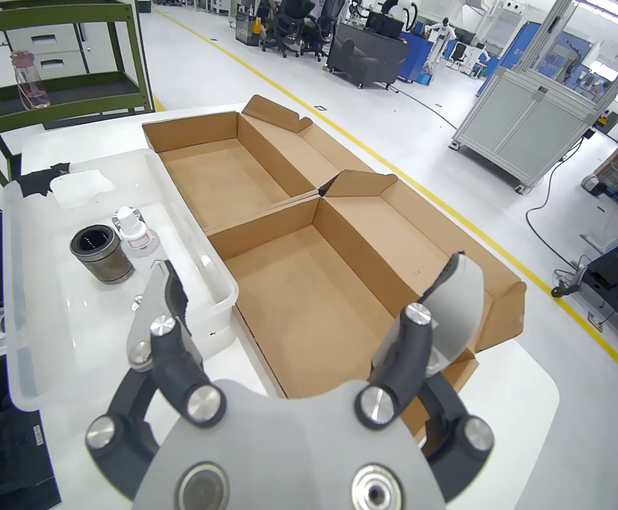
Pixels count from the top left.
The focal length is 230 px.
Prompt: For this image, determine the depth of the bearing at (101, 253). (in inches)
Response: Around 10.7 inches.

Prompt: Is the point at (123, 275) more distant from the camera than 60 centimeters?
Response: No.

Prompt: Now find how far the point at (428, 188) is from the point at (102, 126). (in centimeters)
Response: Around 192.9 centimeters.

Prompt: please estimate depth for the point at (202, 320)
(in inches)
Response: Around 8.9 inches.

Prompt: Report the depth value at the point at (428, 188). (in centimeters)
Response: Around 177.2 centimeters.

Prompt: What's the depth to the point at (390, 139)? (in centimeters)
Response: Around 217.9 centimeters.

